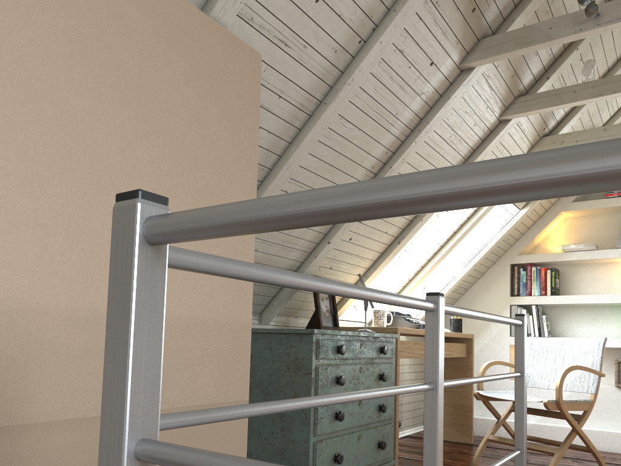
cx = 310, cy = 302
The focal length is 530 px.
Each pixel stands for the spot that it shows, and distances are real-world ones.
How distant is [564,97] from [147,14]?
6.85 feet

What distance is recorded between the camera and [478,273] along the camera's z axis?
433 cm

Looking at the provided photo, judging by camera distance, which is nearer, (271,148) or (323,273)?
(271,148)

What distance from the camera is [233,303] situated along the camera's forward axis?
4.71 feet

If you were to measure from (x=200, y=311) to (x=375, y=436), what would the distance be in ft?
5.04

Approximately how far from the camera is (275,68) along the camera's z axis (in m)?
1.70

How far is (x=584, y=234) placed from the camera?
13.8 ft

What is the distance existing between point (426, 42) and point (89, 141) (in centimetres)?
143

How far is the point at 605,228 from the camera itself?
4126 mm

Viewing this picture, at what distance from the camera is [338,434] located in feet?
7.68

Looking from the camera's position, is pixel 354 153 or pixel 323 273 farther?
pixel 323 273

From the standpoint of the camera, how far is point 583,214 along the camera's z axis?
4.18 meters

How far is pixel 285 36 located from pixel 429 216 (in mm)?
1580

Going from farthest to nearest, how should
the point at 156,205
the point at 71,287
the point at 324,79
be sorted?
1. the point at 324,79
2. the point at 71,287
3. the point at 156,205

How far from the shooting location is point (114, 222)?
0.42 meters

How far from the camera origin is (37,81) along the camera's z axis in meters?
1.01

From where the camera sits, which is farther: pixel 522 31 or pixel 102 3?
pixel 522 31

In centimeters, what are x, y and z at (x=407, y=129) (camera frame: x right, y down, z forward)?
(43, -76, 234)

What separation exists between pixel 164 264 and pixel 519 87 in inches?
105

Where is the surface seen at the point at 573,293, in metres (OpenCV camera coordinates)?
(2.08, -0.07, 4.22)

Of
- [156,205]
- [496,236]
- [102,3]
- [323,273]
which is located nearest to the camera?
[156,205]

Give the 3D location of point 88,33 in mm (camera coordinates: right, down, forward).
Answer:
(-455, -553, 1096)

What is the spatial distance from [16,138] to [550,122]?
2.96m
